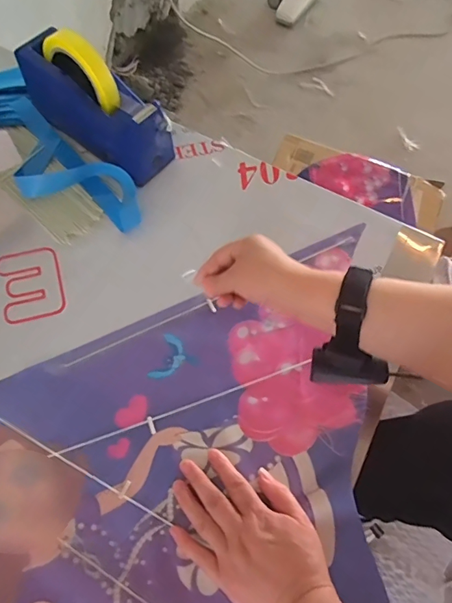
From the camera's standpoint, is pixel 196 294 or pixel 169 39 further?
pixel 169 39

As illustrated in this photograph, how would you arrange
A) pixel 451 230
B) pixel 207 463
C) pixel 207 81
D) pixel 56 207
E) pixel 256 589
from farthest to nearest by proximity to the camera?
pixel 207 81, pixel 451 230, pixel 56 207, pixel 207 463, pixel 256 589

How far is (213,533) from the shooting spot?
0.400m

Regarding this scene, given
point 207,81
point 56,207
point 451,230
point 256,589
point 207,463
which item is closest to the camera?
point 256,589

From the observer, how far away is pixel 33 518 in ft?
1.389

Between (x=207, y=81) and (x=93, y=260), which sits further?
(x=207, y=81)

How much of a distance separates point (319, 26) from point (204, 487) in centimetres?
142.7

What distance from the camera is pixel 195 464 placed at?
1.438ft

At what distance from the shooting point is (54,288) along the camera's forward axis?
1.701ft

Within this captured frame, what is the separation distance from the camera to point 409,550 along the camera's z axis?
0.797 m

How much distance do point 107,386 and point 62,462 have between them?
8.4 centimetres

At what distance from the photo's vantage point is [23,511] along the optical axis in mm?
426

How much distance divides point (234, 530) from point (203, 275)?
25.2 cm

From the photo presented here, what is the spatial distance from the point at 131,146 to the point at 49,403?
31.7 centimetres

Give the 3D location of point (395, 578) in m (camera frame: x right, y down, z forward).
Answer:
(0.293, 0.478, 0.768)

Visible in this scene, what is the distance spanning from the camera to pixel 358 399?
474 mm

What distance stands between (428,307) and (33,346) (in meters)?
0.396

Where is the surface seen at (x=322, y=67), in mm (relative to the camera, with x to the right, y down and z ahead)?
(282, -682, 1300)

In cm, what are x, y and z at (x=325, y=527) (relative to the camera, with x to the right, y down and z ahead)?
(9.4, 21.5, 42.4)

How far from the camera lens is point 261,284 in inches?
16.90

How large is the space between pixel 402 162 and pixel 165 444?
1.069m

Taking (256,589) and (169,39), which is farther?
(169,39)

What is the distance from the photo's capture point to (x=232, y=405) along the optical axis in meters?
0.472
